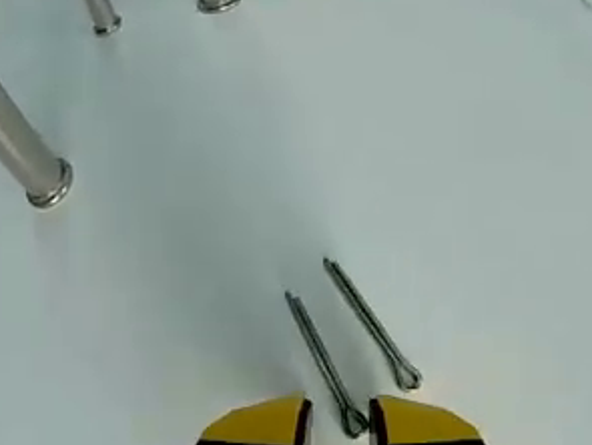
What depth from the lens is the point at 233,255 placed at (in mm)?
150

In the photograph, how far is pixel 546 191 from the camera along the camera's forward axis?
0.155 metres

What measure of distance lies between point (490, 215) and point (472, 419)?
7.7 centimetres

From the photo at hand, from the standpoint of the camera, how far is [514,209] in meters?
0.152

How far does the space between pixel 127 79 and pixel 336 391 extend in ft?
0.580

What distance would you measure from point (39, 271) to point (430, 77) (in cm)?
19.5

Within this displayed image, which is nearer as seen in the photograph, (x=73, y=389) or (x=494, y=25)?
(x=73, y=389)

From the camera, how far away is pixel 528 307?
13.4cm

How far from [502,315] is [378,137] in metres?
0.087

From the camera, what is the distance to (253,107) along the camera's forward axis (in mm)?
182

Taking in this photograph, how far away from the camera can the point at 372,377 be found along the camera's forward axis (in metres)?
0.128

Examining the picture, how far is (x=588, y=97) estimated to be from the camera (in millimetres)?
179

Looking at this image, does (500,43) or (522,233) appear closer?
(522,233)

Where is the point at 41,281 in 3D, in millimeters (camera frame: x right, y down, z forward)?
(-103, 24, 149)

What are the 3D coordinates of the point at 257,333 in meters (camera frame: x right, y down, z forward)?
(-0.013, 0.037, 0.137)

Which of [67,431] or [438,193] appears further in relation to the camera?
[438,193]

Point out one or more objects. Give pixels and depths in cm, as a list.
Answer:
- spare cotter pin [372, 325]: 13.4 cm

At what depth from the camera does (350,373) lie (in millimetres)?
129
